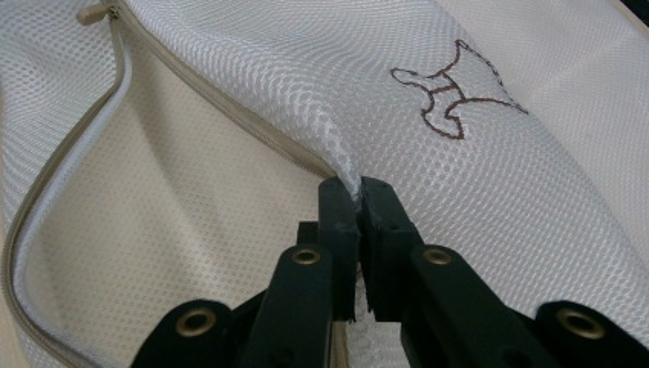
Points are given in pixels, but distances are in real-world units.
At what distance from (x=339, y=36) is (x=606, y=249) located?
219 millimetres

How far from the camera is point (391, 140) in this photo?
0.184 metres

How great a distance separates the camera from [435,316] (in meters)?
0.063

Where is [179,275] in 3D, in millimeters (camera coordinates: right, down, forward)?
(-75, 48, 173)

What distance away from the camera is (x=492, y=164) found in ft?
0.650

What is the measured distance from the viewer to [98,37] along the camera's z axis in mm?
200

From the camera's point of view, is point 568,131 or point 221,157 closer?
point 221,157

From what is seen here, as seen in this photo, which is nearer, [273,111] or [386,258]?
[386,258]

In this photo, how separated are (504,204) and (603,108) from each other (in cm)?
17.7

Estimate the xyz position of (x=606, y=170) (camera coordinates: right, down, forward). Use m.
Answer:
(0.227, -0.010, 0.264)

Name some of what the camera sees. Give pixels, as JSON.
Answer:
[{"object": "garment", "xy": [452, 97]}, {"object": "tan zipper", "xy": [193, 83]}]

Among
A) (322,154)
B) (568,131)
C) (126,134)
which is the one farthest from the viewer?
(568,131)

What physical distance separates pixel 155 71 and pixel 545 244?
10.29 inches

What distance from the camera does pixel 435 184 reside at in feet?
0.608

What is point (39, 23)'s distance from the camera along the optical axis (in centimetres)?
19.7

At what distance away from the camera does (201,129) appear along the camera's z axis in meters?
0.203

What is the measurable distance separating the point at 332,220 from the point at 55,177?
0.165 metres

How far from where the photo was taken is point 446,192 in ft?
0.612
